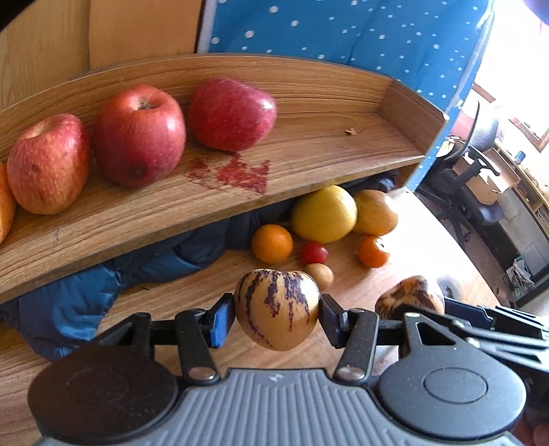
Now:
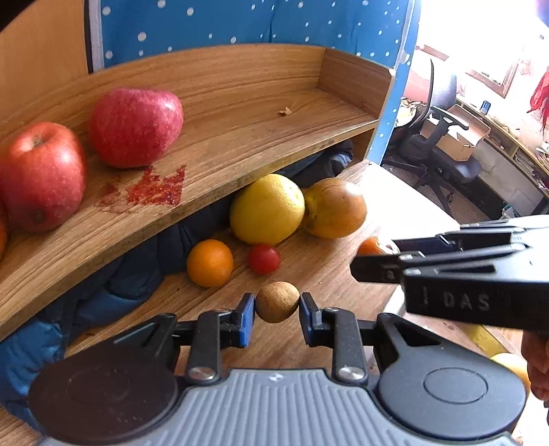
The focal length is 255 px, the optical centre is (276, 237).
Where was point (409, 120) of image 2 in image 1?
[446, 153]
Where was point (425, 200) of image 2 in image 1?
[445, 232]
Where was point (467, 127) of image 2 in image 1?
[498, 173]
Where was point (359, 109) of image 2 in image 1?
[409, 142]
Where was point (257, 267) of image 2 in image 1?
[307, 259]
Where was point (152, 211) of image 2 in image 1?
[242, 194]
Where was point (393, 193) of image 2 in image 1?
[422, 223]
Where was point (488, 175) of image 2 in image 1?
[508, 224]
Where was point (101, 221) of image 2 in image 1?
[192, 191]
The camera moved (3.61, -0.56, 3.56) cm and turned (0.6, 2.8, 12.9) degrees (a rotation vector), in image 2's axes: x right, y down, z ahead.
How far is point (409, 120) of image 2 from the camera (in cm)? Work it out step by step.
Match in image 1: (446, 153)
Lens distortion: too large to triangulate
Estimated depth ≈ 149.7 cm
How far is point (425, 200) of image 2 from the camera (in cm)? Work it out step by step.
Match in image 1: (445, 232)
Lens distortion: too large to triangulate
Estimated depth ≈ 30.0 cm
